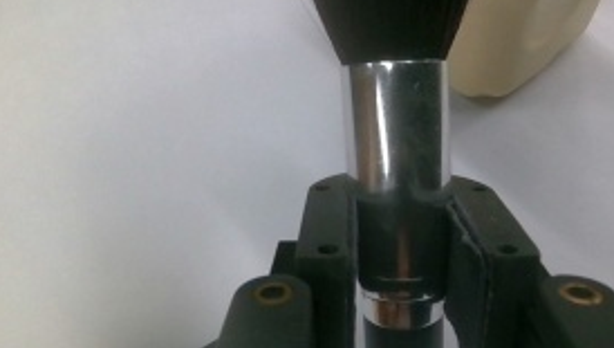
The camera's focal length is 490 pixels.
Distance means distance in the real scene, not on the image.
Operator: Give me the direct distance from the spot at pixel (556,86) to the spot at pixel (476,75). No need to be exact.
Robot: About 0.05 m.
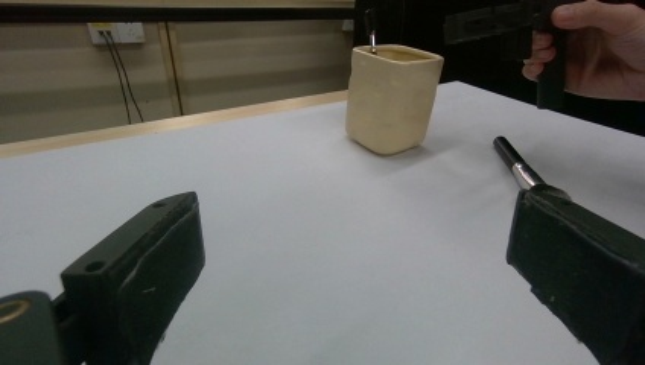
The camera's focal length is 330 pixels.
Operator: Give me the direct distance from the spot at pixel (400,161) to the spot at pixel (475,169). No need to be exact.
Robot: About 0.08 m.
